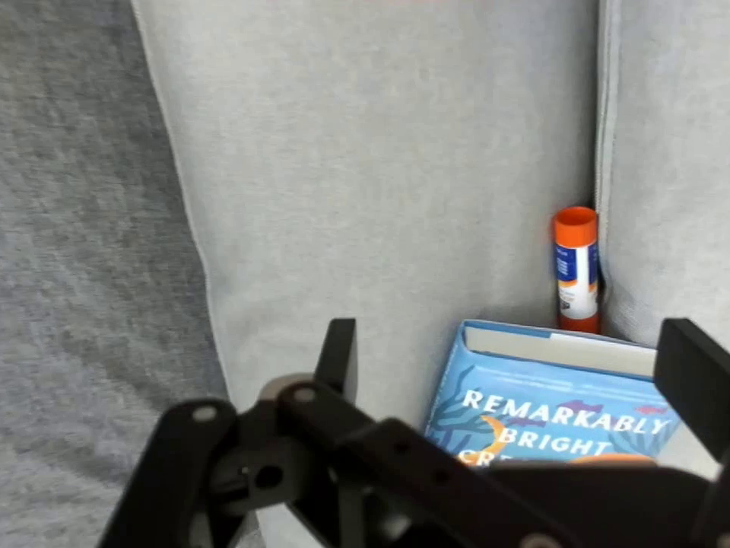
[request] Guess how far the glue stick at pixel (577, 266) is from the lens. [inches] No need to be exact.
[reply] 15 inches.
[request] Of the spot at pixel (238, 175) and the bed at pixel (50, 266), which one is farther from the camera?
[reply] The bed at pixel (50, 266).
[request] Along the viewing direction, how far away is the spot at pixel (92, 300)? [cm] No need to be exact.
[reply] 54 centimetres.
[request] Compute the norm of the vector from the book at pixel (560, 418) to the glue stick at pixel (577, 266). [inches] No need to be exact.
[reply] 4 inches.
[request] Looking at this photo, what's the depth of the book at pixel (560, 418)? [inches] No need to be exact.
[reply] 14 inches.
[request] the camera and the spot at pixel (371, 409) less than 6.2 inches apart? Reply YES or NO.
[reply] NO.
